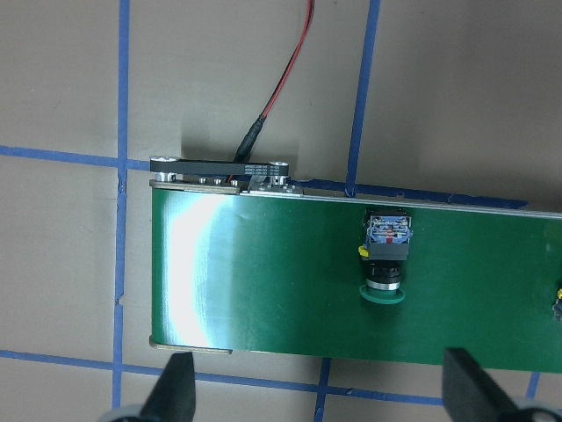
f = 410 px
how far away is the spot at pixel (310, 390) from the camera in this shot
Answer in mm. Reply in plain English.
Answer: I'd say 478 millimetres.
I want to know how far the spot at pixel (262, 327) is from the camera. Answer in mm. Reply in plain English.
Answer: Around 383 millimetres.
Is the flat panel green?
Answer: Yes, the flat panel is green.
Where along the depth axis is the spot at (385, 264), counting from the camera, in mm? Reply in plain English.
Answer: Its depth is about 363 millimetres.
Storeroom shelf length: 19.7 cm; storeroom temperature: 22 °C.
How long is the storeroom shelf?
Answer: 19.7 cm
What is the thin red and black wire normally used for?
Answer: It is normally used to carry electricity.
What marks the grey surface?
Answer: Blue lines cross it to form a grid.
